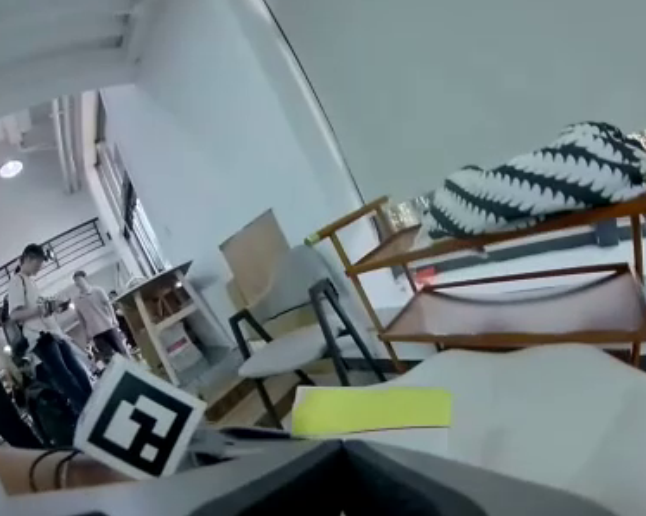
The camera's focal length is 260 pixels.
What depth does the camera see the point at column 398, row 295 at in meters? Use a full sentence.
In this image, the depth of the point at column 398, row 295 is roughly 1.12 metres.
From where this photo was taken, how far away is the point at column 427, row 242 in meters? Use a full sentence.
The point at column 427, row 242 lies at roughly 0.58 metres from the camera.
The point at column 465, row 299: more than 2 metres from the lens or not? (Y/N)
N.
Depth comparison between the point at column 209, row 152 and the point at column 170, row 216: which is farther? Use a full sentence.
As for the point at column 209, row 152 and the point at column 170, row 216, the farther away is the point at column 170, row 216.
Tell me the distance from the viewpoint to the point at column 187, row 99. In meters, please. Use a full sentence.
In camera coordinates, the point at column 187, row 99 has a depth of 1.50 metres.
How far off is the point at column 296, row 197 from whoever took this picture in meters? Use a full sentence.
The point at column 296, row 197 sits 1.23 metres from the camera.
